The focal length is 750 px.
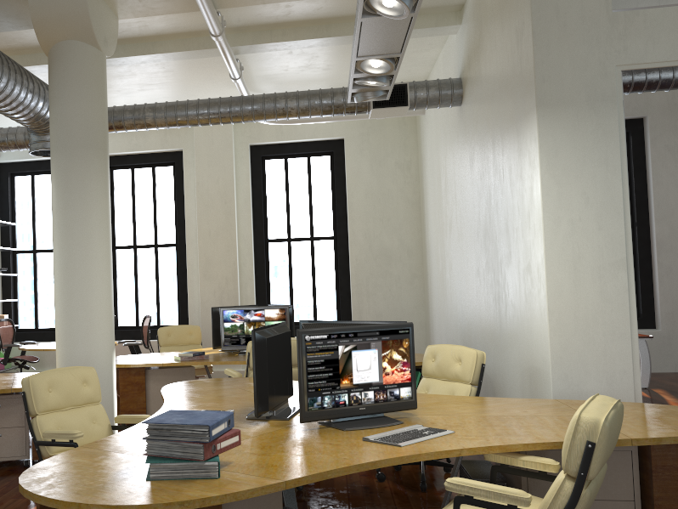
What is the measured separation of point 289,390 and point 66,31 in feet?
11.9

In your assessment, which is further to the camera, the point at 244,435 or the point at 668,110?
the point at 668,110

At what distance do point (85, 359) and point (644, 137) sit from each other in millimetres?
10142

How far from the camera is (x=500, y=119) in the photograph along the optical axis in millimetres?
7038

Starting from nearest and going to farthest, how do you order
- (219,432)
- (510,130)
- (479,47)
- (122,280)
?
1. (219,432)
2. (510,130)
3. (479,47)
4. (122,280)

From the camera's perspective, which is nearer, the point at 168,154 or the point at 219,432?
the point at 219,432

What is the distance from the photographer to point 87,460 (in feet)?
11.1

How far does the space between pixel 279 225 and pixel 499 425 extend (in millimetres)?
16203

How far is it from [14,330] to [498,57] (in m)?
8.07

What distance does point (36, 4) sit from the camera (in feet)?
19.6

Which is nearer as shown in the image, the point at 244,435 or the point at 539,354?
the point at 244,435

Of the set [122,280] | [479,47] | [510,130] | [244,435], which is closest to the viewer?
[244,435]

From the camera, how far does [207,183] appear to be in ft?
41.2

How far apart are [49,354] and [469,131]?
823cm

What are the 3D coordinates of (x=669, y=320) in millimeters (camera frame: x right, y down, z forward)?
(4907, 1015, 12838)

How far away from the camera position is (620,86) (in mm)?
5957

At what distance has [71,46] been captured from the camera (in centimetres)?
618

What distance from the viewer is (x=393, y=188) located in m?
12.8

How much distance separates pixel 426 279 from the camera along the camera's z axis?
1245 cm

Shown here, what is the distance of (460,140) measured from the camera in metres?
9.05

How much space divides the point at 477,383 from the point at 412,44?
16.9ft

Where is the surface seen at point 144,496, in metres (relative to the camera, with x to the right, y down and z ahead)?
(-0.74, 0.94, 2.82)

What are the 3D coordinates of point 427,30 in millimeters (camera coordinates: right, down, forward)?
(943, -2477, 8732)
